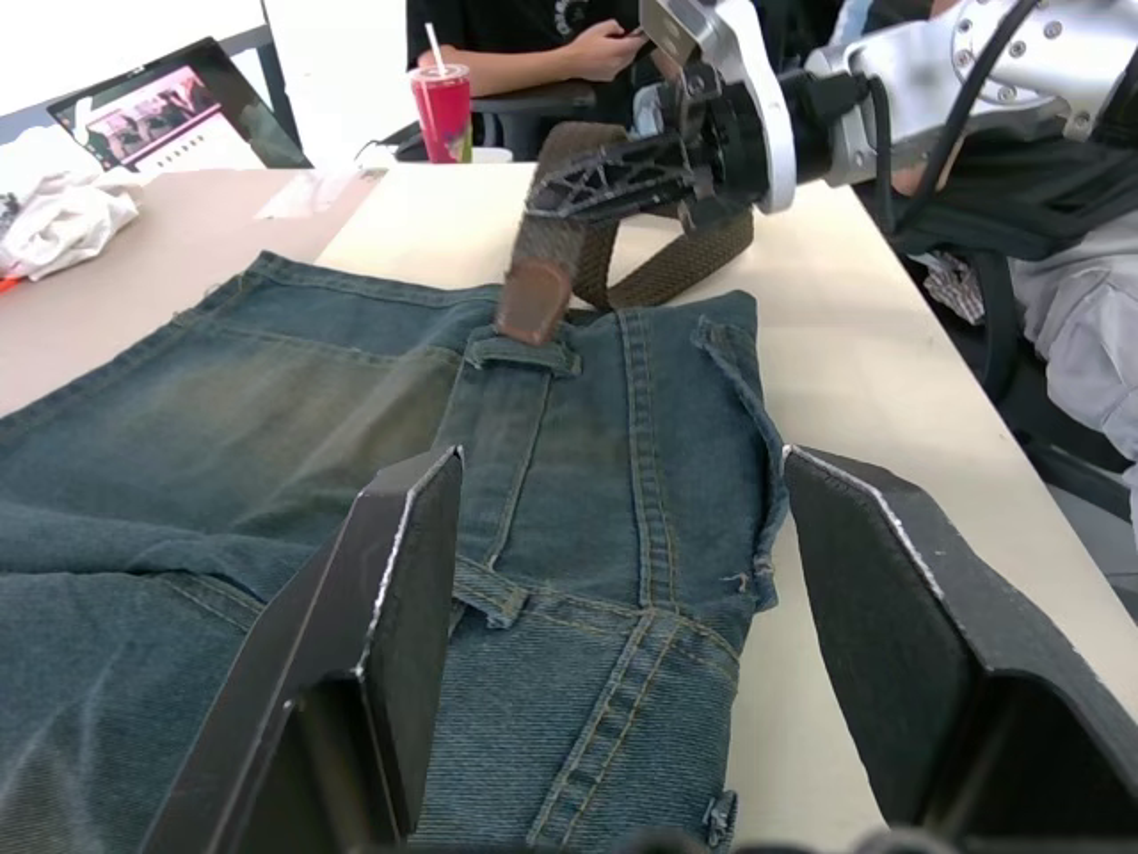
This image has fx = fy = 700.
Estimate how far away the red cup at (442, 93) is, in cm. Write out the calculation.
True size: about 8.1 cm
Edges: (413, 93), (470, 93)
Apparent size = 470 - 413 = 57 px
Depth = focal length * true size / apparent size = 700 * 8.1 / 57 = 99.5 cm
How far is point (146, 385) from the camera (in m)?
0.38
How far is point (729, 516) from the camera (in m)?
0.26
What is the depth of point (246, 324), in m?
0.42
